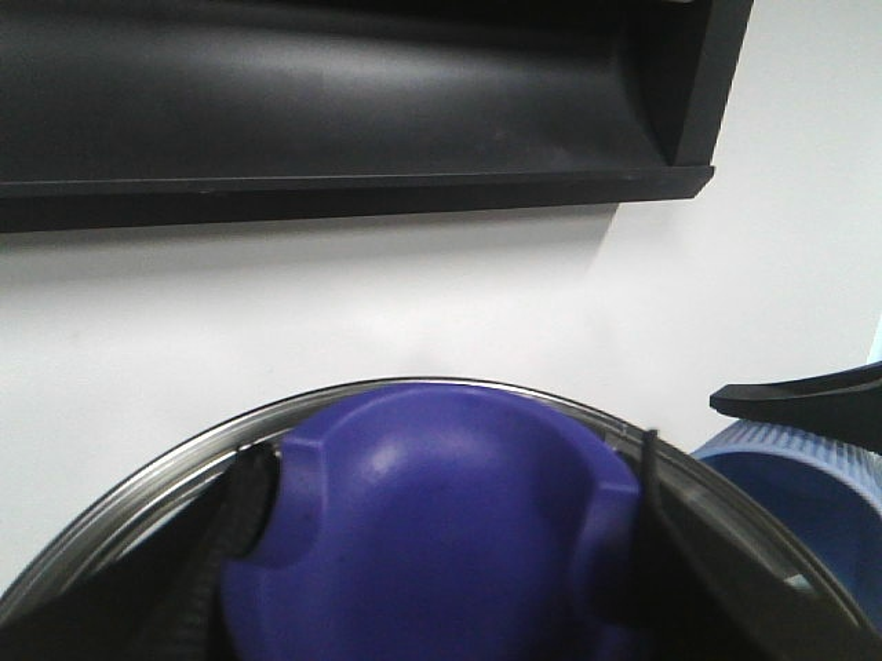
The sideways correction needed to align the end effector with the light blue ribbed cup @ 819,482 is one hundred thirty-seven millimetres to the right.
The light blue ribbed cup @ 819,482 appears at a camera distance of two hundred forty-five millimetres.
